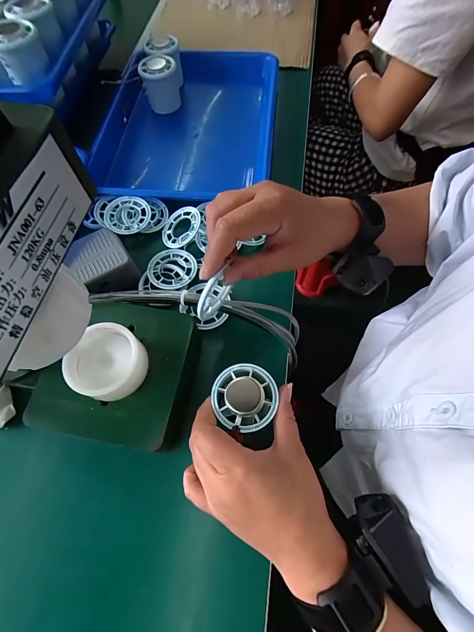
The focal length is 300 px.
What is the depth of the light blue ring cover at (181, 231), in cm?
37.2
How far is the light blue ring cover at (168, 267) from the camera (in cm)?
35.1
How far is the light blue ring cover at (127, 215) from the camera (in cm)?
37.3
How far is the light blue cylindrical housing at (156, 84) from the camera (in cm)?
45.2
